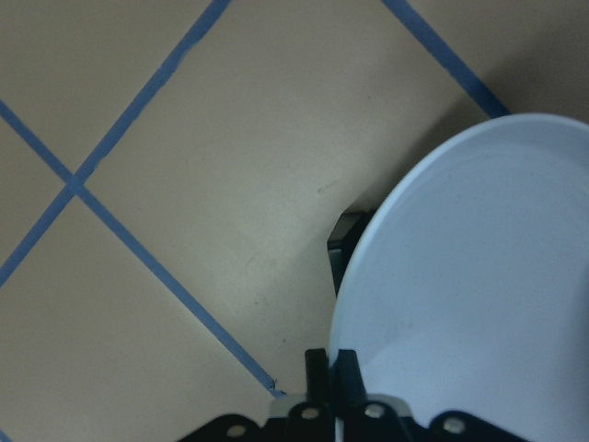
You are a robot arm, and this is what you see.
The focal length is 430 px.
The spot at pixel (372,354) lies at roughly 0.204 m from the camera.
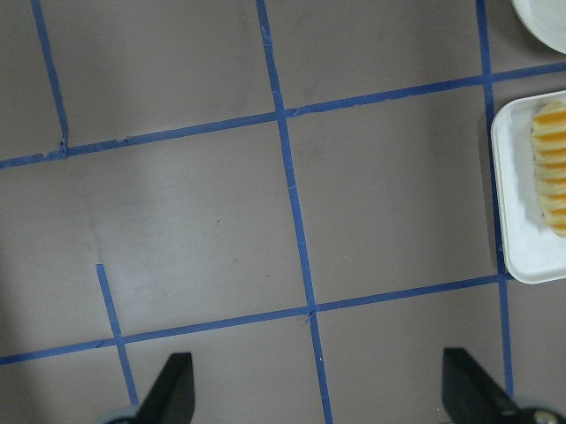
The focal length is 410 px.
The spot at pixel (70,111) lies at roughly 0.464 m from the camera.
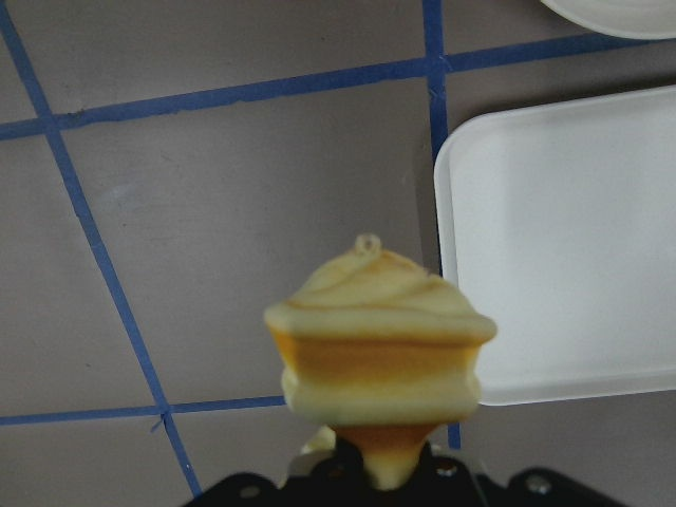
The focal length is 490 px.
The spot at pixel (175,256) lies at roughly 0.340 m from the camera.
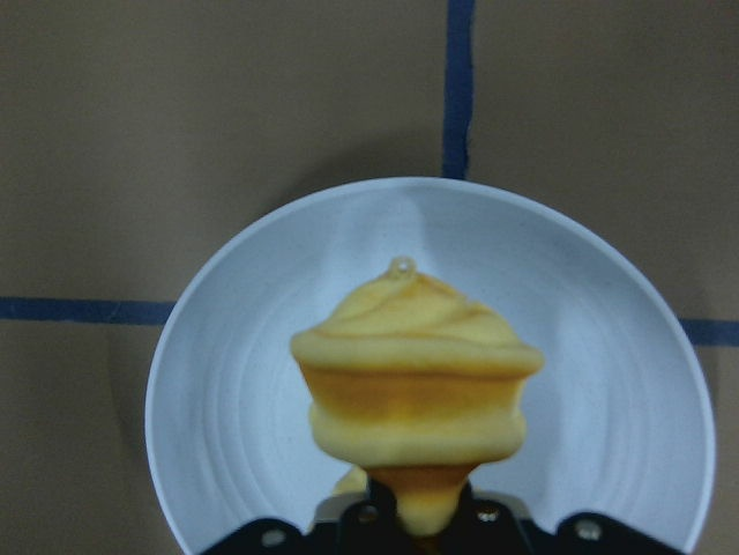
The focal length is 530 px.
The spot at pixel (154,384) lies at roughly 0.195 m from the camera.
